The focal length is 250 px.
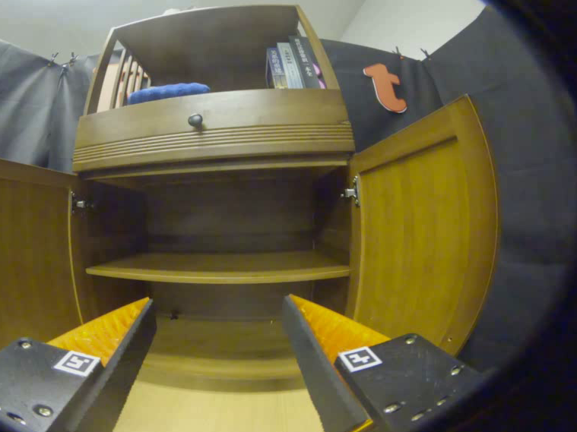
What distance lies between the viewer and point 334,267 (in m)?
0.484

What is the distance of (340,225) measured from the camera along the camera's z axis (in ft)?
1.754

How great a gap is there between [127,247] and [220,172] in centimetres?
39.4

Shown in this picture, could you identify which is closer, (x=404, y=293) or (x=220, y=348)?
(x=404, y=293)

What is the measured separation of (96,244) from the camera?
16.26 inches

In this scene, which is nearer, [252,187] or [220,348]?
[220,348]

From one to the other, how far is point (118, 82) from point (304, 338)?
814mm

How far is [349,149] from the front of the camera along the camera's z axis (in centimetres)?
42.2

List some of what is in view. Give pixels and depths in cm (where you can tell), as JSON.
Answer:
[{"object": "open cabinet", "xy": [215, 134], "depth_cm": 38.4}, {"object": "worktop", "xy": [215, 430]}]

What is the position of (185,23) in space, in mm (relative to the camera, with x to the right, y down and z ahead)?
(-257, -682, 482)

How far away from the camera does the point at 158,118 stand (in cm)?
36.5

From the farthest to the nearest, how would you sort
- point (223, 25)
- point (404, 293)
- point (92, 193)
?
point (223, 25) → point (92, 193) → point (404, 293)

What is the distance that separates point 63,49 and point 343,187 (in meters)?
1.509

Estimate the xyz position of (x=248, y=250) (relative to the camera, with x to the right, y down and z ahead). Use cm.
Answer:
(-12.5, 13.0, 77.9)

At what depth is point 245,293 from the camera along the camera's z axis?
2.684 ft

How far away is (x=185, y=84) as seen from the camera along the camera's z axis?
0.414 meters

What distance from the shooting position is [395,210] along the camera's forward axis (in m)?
0.319

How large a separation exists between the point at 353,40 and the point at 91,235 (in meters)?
2.639
